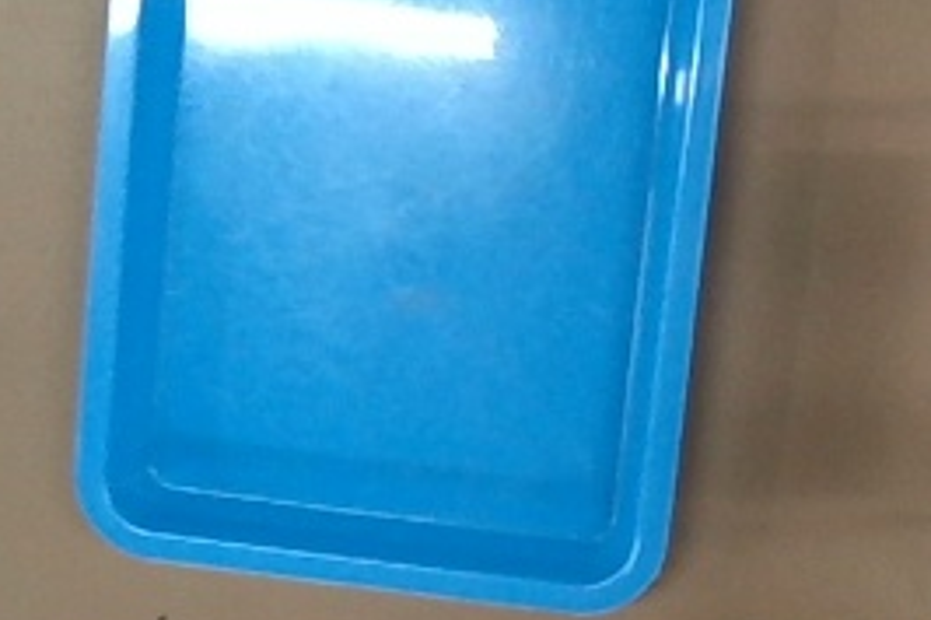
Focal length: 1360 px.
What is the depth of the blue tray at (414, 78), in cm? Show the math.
Real size ≈ 26.0 cm
Opposite edges: (100, 170), (702, 239)
Size in pixels = √((702 − 100)² + (239 − 170)²) = 606 px
Distance = focal length × real size / size in pixels = 1360 × 26.0 / 606 = 58.3 cm
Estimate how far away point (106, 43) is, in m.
0.576
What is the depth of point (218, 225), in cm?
60.9
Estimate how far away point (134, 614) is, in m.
0.631
